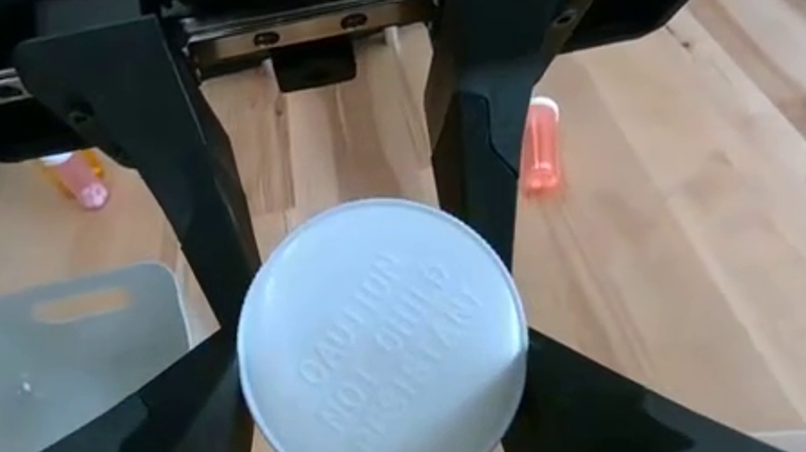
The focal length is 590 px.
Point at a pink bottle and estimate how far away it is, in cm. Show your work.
Pixel: (543, 141)
Edge pixels: (541, 98), (541, 194)
Size in the image = 194 - 98 = 96 px
Physical size ≈ 6.3 cm
Depth = focal length × physical size / size in the image = 590 × 6.3 / 96 = 38.7 cm
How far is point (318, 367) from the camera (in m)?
0.087
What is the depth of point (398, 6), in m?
0.127
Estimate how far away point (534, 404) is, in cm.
8.4
